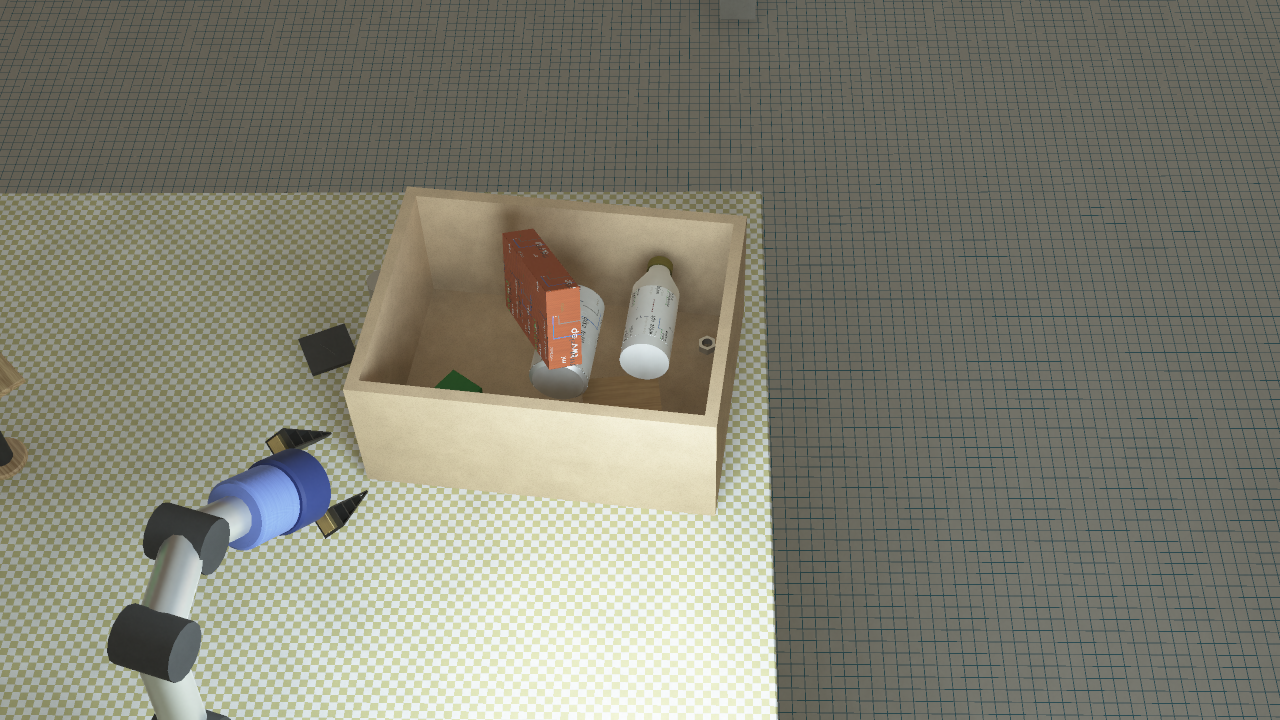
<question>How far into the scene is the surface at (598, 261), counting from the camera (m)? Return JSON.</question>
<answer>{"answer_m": 2.00}</answer>
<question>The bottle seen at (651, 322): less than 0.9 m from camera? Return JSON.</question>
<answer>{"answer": false}</answer>
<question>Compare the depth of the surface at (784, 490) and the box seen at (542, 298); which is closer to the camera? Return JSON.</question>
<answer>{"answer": "box seen at (542, 298)"}</answer>
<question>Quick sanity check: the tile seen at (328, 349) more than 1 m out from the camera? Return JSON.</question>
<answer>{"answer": true}</answer>
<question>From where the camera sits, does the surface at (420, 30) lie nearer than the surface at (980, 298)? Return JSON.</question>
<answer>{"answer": false}</answer>
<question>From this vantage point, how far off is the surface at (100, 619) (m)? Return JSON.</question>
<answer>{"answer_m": 1.81}</answer>
